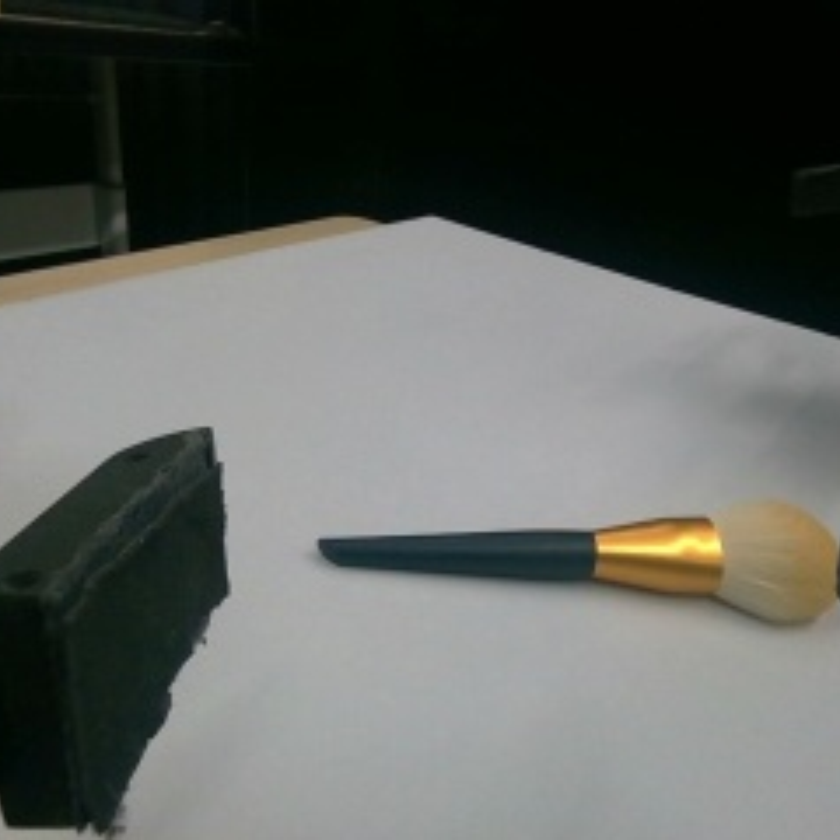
[request] What's the distance from my viewpoint to the brush at <747, 554>? Round it. Say it as you would aloud.
[reply] Twenty-seven centimetres
[request] Exceeds 1.1 centimetres in width: the gold ferrule?
[reply] Yes
[request] Depth of the gold ferrule from the viewer? Round it. Say it as you would aloud.
[reply] Twenty-seven centimetres
[request] I'd like the real length of the gold ferrule, please. Round it. Say it as you would aloud.
[reply] Four centimetres
